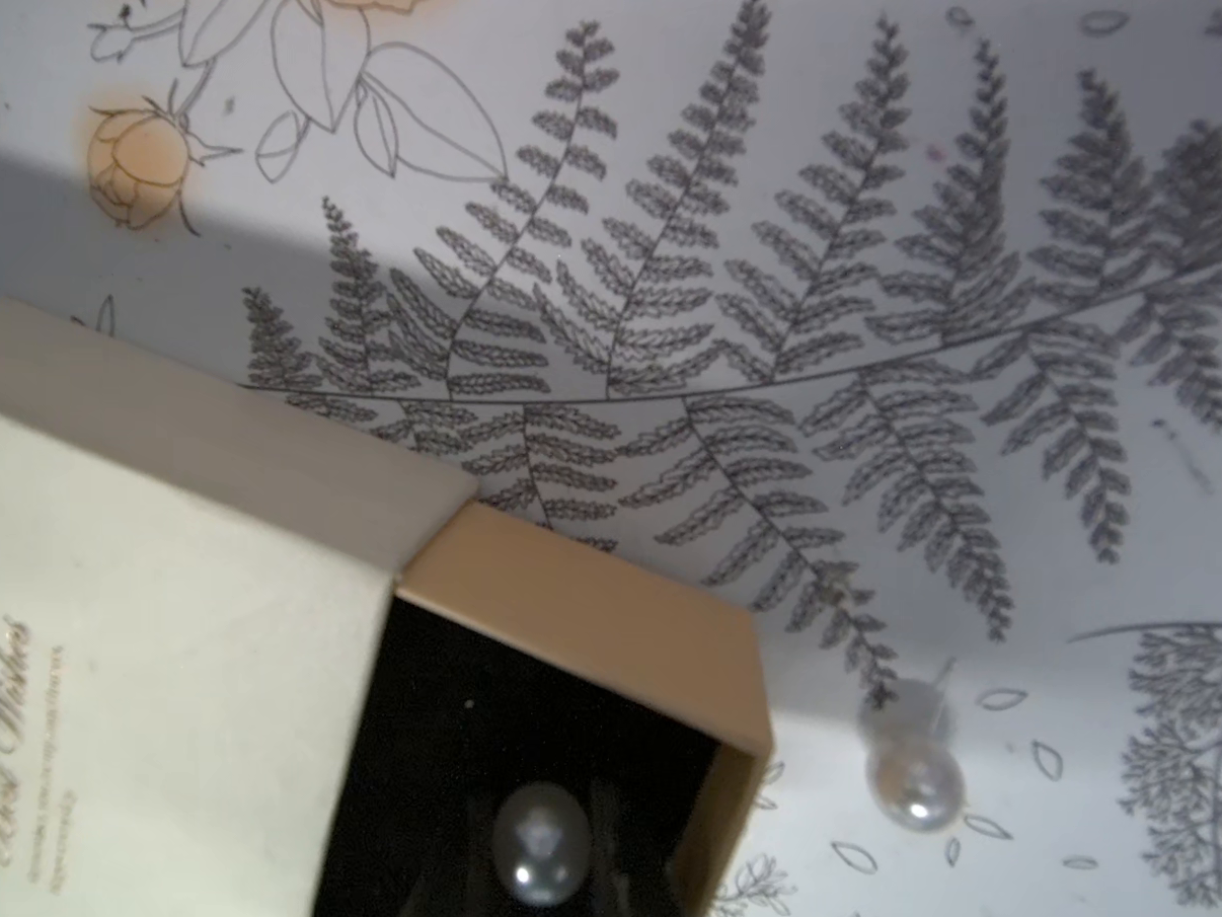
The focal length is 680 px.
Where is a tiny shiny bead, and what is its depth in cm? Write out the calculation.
Location: (540, 841)
Endpoints: (491, 845), (589, 845)
Apparent span = 589 - 491 = 98 px
Real span ≈ 1.1 cm
Depth = focal length * real span / apparent span = 680 * 1.1 / 98 = 7.6 cm
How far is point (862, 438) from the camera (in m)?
0.100
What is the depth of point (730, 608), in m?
0.104
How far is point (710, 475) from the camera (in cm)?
10.5
